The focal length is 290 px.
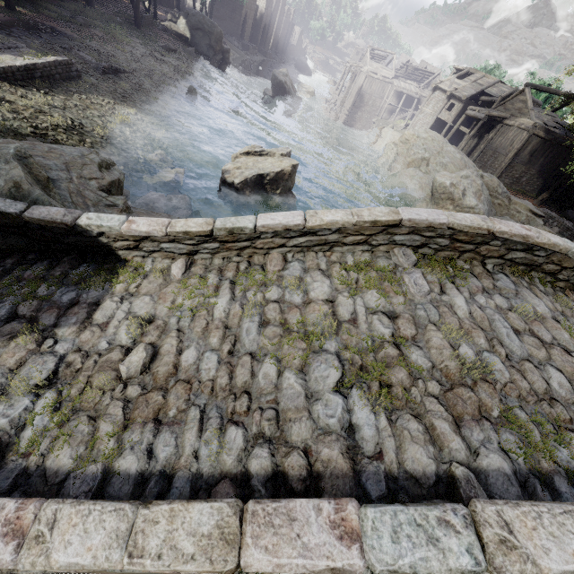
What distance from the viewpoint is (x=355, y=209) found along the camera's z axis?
446 centimetres

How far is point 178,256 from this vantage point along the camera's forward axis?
4871mm

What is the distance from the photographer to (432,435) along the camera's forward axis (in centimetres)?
274

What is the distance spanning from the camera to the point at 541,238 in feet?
14.6

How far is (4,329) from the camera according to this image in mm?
3686

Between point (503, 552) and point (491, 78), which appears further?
point (491, 78)

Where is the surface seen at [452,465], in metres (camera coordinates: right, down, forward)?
(1.45, 1.56, 2.51)

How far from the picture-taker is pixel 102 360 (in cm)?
351

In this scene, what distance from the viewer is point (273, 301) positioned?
4.06 metres

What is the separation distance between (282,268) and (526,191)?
3675 centimetres

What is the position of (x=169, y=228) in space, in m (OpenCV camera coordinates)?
(-1.84, -0.92, 4.48)

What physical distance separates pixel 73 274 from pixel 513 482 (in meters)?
5.92

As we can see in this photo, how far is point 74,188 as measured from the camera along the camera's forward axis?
6164mm

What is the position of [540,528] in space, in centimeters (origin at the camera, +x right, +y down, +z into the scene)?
(152, 145, 173)

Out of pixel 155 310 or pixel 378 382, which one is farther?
pixel 155 310

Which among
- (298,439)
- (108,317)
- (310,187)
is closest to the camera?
(298,439)

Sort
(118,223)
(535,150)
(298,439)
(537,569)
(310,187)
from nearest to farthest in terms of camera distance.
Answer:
(537,569), (298,439), (118,223), (310,187), (535,150)

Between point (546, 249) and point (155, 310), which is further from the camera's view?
point (546, 249)

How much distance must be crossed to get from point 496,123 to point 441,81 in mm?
11757

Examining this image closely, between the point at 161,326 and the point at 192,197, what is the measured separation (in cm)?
837

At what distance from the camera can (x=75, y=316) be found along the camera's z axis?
3.97 metres

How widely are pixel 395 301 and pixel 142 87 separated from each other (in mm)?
18124

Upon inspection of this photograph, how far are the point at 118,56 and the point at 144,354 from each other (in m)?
21.1
